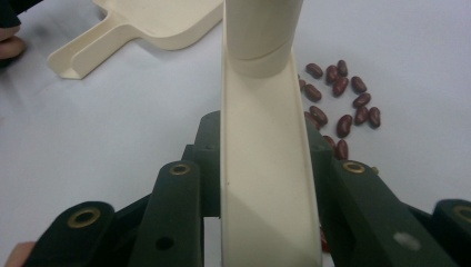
[request] What's the camera depth reading for the handle at <79, 57>?
[reply] 8.9 in
[request] From this photo, how wide is the handle at <79, 57>?
[reply] 1.3 in
[request] Give an estimate of the overall length of the handle at <79, 57>.
[reply] 3.4 in
